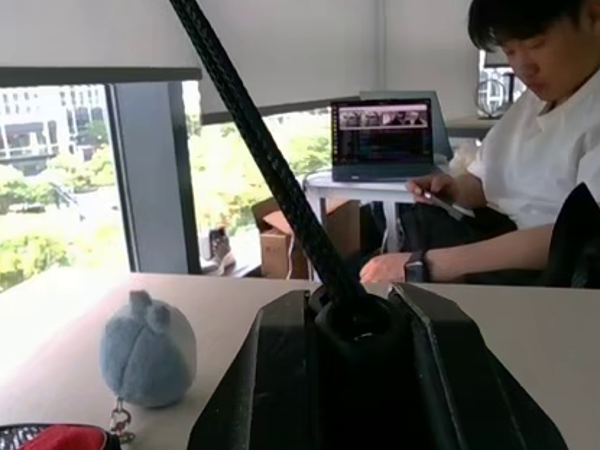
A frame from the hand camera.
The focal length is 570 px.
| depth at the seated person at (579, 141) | 90.6 cm |
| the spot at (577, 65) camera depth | 91.3 cm |
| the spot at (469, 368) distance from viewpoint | 6.7 cm |
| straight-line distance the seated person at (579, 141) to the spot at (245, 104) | 93.9 cm |
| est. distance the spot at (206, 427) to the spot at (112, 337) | 33.1 cm |
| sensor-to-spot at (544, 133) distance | 96.1 cm |
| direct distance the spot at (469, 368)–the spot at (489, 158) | 105.4 cm |
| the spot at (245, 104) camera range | 8.7 cm |
